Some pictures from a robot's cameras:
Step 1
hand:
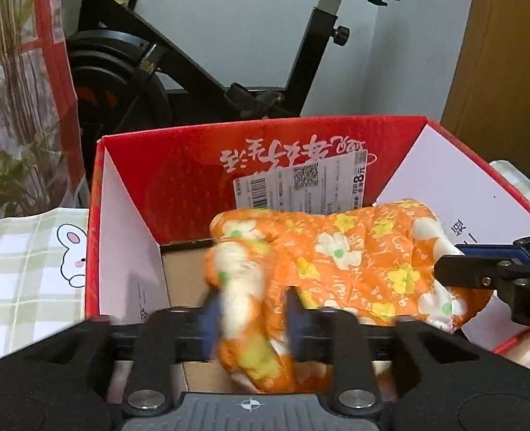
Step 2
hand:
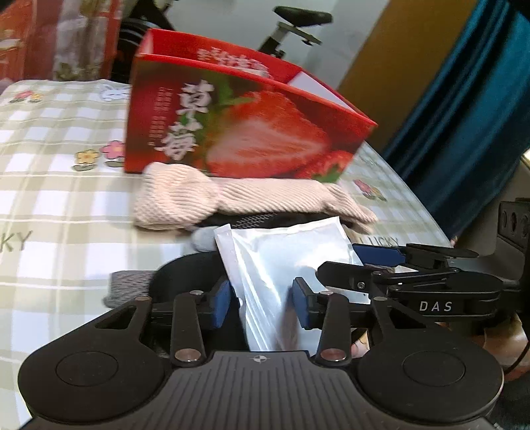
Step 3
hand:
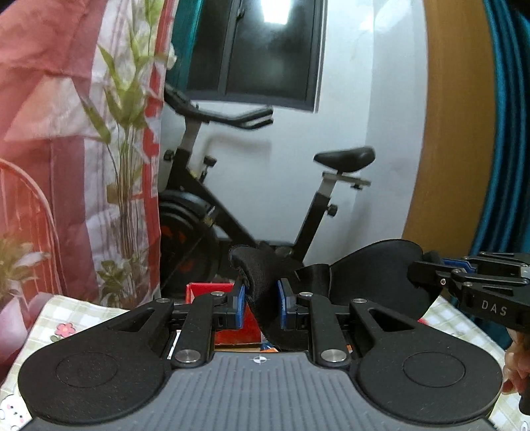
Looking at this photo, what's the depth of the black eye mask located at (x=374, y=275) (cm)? About 20.5 cm.
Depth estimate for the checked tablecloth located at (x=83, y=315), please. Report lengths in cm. That's 35.0 cm.
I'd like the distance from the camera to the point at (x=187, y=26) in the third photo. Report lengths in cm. Roughly 111.7 cm.
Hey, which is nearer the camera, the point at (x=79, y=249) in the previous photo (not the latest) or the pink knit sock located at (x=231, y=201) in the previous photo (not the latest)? The point at (x=79, y=249) in the previous photo (not the latest) is the nearer one.
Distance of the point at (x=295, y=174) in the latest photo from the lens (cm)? I'd estimate 120.8 cm.
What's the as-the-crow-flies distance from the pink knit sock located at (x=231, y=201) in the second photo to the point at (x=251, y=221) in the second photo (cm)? Roughly 2.6 cm in a straight line.
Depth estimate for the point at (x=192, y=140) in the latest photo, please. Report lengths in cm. It's roughly 90.8 cm from the lens.
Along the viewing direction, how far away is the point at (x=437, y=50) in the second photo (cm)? Around 54.8 cm.
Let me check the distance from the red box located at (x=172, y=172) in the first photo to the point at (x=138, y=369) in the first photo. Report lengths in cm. About 21.7 cm.
